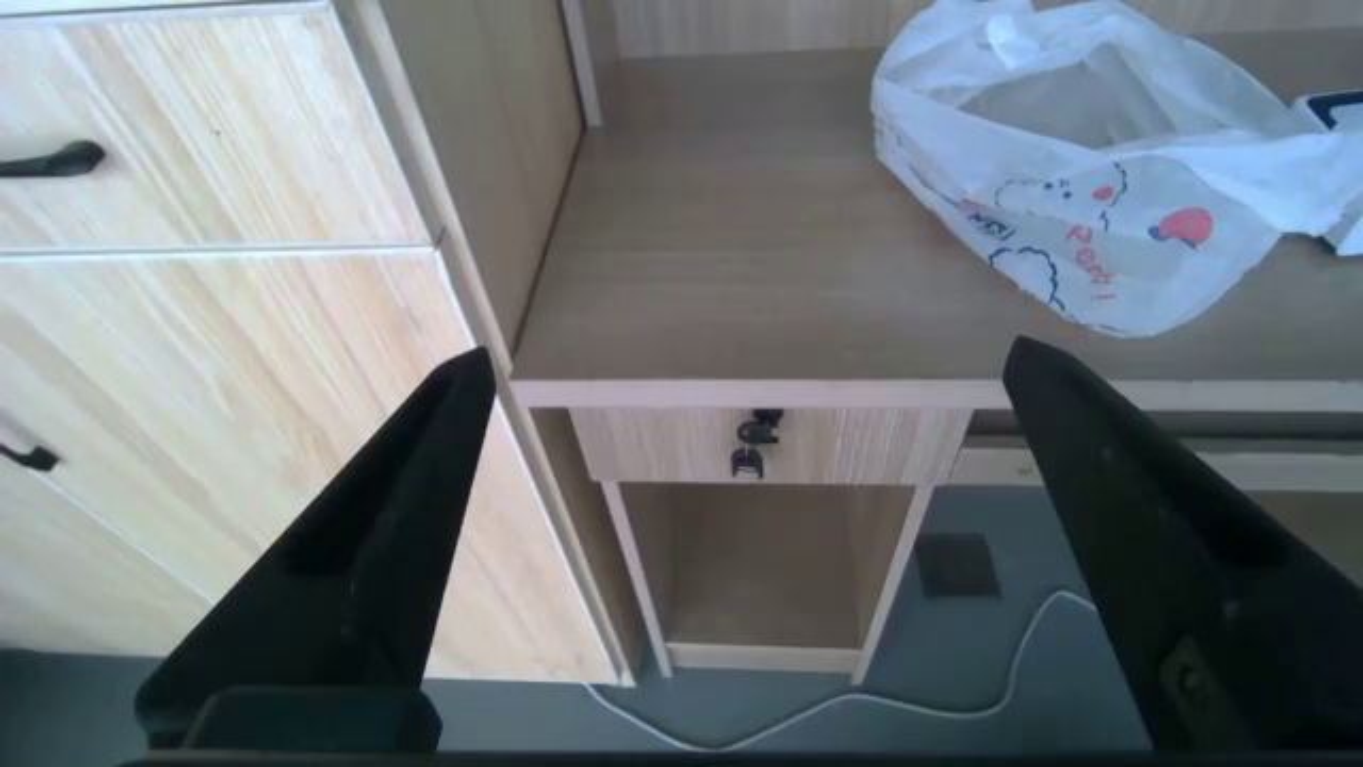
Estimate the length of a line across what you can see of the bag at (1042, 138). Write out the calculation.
Physical size ≈ 25.7 cm
Edges: (878, 70), (1279, 238)
Size in the image = √((1279 − 878)² + (238 − 70)²) = 435 px
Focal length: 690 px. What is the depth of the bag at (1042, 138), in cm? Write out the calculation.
Depth = focal length × physical size ÷ size in the image = 690 × 25.7 ÷ 435 = 40.8 cm
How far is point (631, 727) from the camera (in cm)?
94.3
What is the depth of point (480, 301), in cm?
42.9
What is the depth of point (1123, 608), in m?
0.10
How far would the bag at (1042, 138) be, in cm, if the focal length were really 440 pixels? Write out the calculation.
Depth = focal length × physical size ÷ size in the image = 440 × 25.7 ÷ 435 = 26.0 cm
